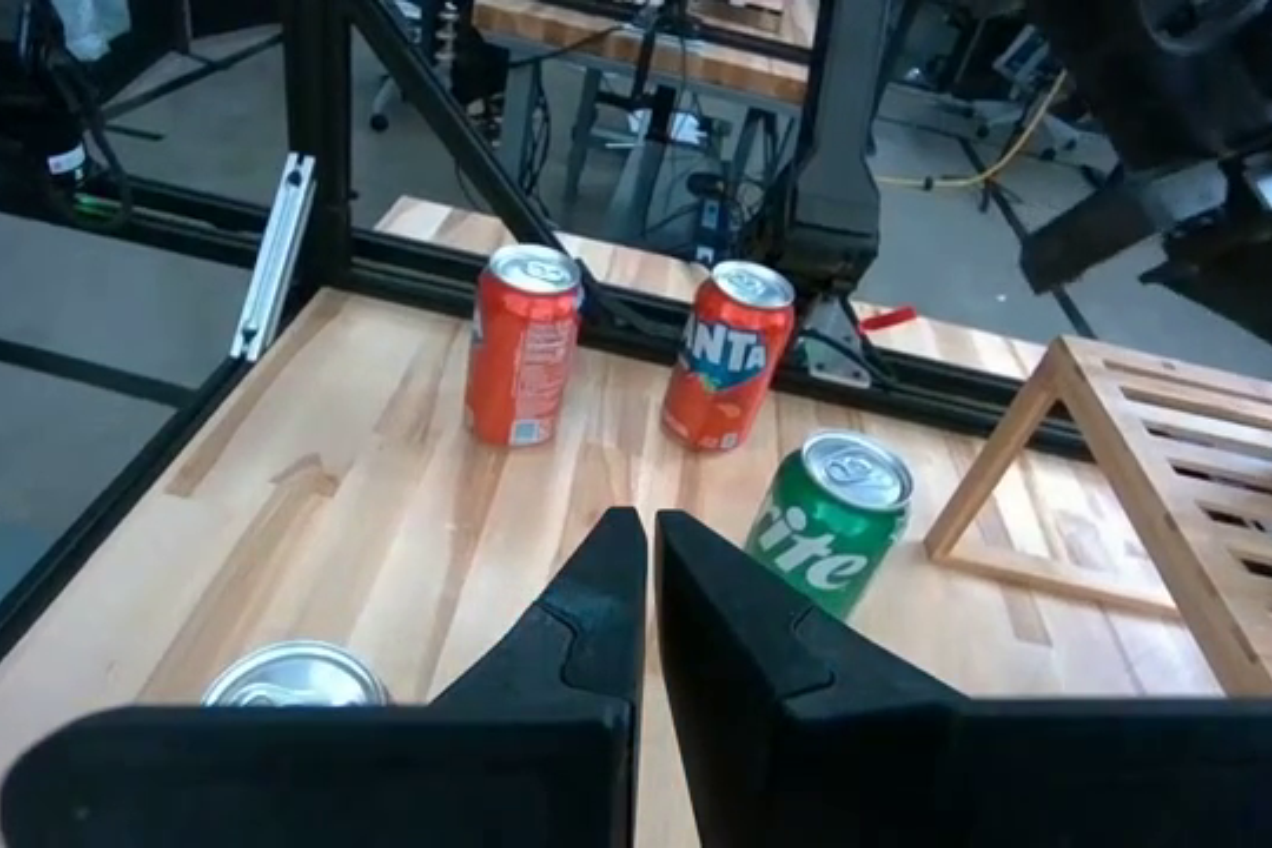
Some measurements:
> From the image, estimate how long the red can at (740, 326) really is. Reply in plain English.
Somewhere around 0.129 m.
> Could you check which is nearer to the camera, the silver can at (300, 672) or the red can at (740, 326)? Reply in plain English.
The closer one is the silver can.
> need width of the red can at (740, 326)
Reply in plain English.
I'd estimate 0.059 m.
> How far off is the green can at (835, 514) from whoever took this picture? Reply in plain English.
Approximately 0.345 m.
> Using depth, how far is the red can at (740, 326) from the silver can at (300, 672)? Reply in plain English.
That's roughly 0.328 m.
